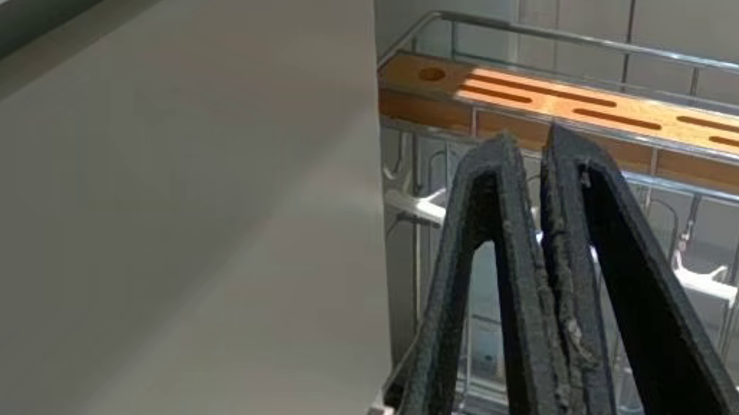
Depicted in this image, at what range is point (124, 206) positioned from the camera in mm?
325

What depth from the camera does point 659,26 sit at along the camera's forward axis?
0.780m

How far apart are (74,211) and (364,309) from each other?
0.266m

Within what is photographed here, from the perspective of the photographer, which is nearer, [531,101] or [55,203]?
[55,203]

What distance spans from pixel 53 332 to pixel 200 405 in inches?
4.21

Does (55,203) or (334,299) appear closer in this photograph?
(55,203)

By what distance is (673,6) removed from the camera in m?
0.764

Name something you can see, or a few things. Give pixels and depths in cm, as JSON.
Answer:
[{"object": "rack", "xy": [686, 124], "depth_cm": 60.6}]

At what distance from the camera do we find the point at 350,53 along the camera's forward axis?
18.03 inches

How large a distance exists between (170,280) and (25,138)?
0.099m

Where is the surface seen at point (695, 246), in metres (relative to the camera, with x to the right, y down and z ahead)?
(0.225, 0.027, 0.631)

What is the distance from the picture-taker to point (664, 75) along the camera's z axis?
2.632ft

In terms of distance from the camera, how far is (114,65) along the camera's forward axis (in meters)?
0.304

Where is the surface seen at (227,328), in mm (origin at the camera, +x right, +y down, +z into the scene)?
(-61, 52, 410)

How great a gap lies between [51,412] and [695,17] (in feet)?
2.049

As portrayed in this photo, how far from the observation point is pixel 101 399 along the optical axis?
1.110 ft

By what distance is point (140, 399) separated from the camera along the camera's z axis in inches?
14.20
